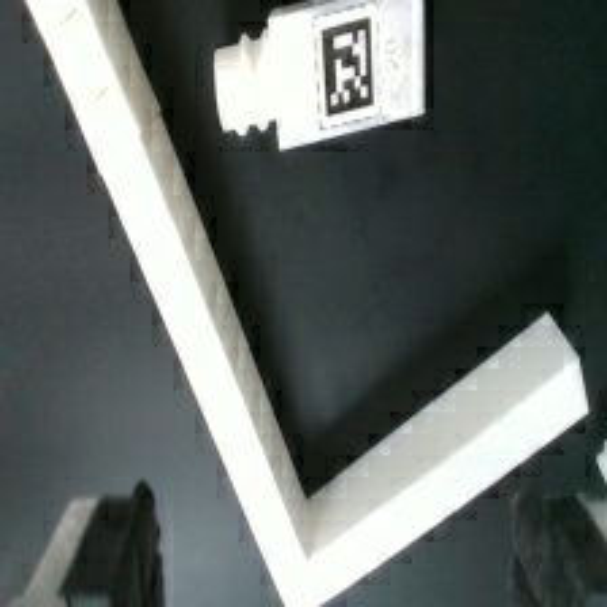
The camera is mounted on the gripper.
What depth does the camera see the white L-shaped rail at 191,272 at?
19.8 cm
What's the depth to pixel 329,410?
25.1 cm
I'm trying to tell which is farther from the camera, pixel 421,60 or pixel 434,475.
Pixel 434,475
In terms of distance to the camera, which is greater: pixel 185,36 or pixel 372,391?
Pixel 372,391
Does pixel 375,150 appear closer to the camera than pixel 367,58 in this picture?
No
I'd like to know the distance between pixel 434,475 and pixel 375,150.
10.2 cm
